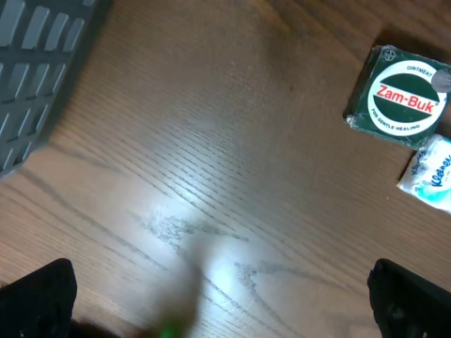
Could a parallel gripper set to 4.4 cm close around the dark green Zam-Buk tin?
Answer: No.
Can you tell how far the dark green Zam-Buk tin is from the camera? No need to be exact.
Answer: 23 cm.
